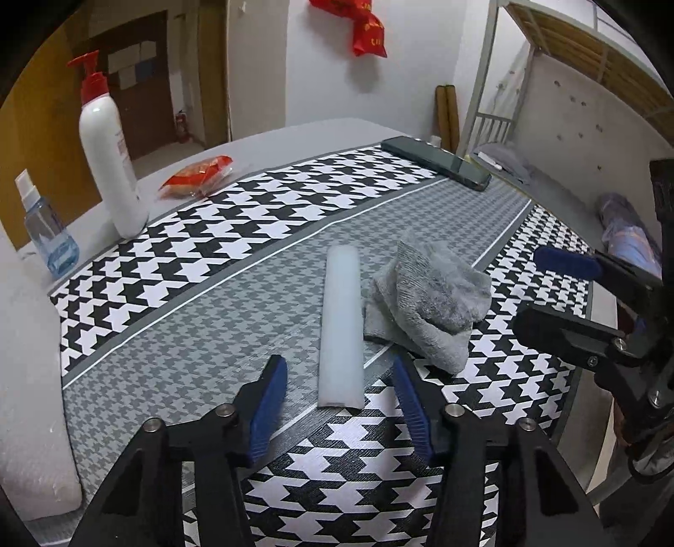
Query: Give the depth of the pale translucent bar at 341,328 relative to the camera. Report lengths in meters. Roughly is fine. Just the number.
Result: 0.14
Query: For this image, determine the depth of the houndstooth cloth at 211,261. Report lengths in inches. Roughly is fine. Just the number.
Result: 7
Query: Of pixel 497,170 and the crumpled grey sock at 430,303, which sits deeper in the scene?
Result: pixel 497,170
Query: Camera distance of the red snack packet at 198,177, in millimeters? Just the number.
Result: 224
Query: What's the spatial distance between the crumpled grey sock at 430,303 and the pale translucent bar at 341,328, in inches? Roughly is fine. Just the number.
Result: 2
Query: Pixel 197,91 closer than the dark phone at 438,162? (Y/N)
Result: N
